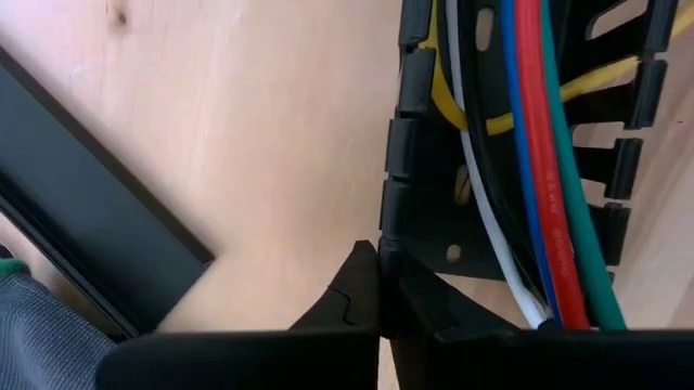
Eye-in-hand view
**Question:** distance from camera to the point at (666, 359)?
**Answer:** approximately 3.6cm

**Question:** Tell me which of the point at (614, 229) and the point at (266, 163) is more distant from the lens.
**Answer:** the point at (266, 163)

**Question:** Depth reading at the point at (102, 220)?
**Answer:** approximately 14.3cm

**Question:** From the viewpoint of this shot, is the point at (249, 226) under 28cm away?
**Answer:** yes

